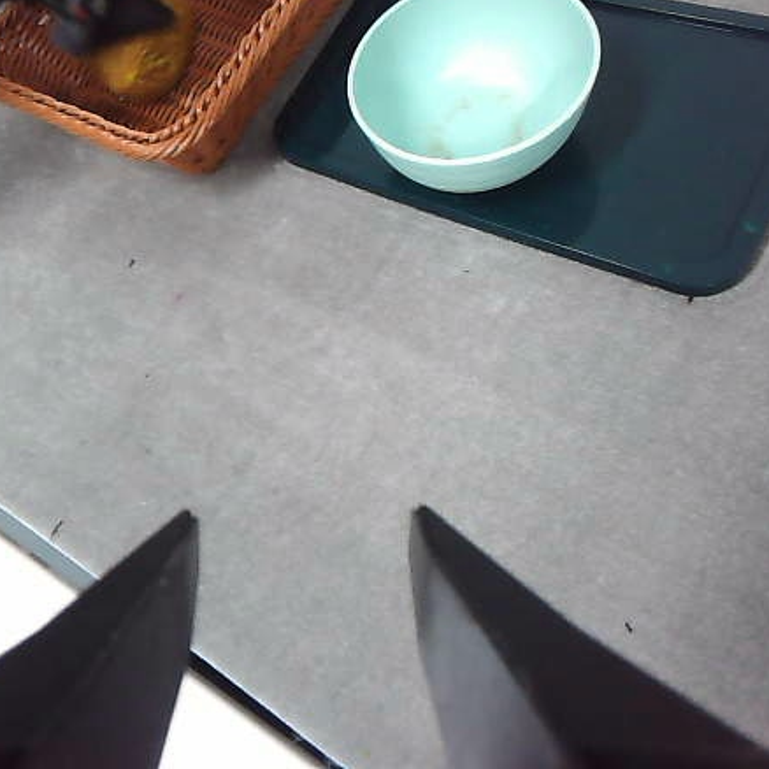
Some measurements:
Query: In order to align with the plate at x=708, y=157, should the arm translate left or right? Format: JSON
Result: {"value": "right"}
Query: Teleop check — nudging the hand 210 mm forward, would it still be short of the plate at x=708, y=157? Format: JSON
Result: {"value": true}
